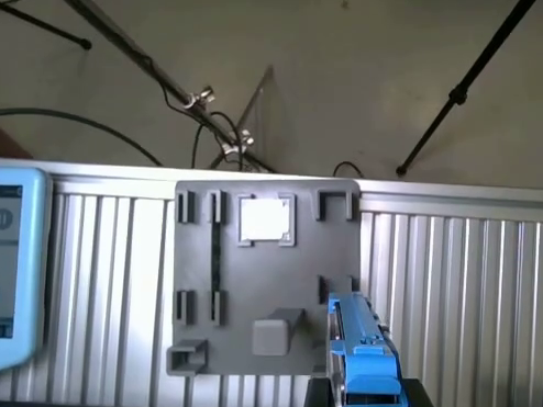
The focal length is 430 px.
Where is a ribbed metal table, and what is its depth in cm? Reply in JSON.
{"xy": [498, 314], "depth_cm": 48.2}
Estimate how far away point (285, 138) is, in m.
1.345
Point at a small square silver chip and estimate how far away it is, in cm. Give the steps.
Location: (263, 217)
Edges: (240, 219), (290, 219)
Size in the image = 290 − 240 = 50 px
True size ≈ 5.5 cm
Depth = focal length × true size ÷ size in the image = 430 × 5.5 ÷ 50 = 47.3 cm
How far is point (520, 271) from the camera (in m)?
0.484
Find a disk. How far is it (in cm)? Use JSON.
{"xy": [369, 384], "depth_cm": 11.8}
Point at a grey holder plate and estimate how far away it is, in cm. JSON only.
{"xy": [265, 326], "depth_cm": 34.2}
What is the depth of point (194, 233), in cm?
48.3
